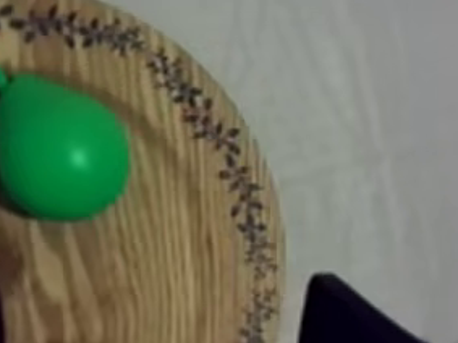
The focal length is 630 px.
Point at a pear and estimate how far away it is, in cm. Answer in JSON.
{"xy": [55, 146], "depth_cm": 31.3}
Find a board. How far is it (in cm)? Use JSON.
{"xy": [131, 298], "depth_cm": 35.4}
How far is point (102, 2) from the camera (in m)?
0.37
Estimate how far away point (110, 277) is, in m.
0.35
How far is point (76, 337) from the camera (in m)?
0.34
